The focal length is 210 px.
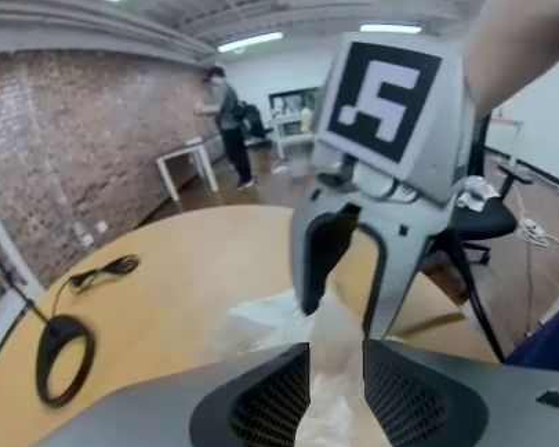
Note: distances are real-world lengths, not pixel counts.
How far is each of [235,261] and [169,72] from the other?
15.200ft

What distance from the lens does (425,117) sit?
0.221 feet

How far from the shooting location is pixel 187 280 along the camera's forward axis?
1.120ft

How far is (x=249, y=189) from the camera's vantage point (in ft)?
9.712

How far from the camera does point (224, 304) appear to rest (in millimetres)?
278

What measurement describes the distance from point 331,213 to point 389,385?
0.363ft

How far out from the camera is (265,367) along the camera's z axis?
0.071m

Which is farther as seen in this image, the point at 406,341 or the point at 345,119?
the point at 406,341

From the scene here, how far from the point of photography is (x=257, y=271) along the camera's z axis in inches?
12.56

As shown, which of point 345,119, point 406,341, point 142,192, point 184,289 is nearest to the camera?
point 345,119

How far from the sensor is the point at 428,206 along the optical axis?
3.66 inches

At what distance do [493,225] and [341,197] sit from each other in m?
1.040

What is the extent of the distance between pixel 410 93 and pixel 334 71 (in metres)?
0.045

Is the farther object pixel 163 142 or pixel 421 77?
pixel 163 142

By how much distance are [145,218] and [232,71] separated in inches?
159.27

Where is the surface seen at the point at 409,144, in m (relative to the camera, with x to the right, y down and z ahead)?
(0.054, -0.036, 0.075)

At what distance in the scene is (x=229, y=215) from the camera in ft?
1.663

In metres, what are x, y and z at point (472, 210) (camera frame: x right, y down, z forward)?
(0.930, -0.081, 0.742)

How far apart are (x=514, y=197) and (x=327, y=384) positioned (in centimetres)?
288.0

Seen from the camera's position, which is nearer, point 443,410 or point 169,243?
point 443,410

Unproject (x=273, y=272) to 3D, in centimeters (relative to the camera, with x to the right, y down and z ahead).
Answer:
(-0.9, 7.2, 30.7)

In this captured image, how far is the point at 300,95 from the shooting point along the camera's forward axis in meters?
4.484

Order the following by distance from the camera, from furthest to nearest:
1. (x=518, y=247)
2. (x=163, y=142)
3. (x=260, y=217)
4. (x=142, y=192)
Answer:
(x=163, y=142) → (x=142, y=192) → (x=518, y=247) → (x=260, y=217)
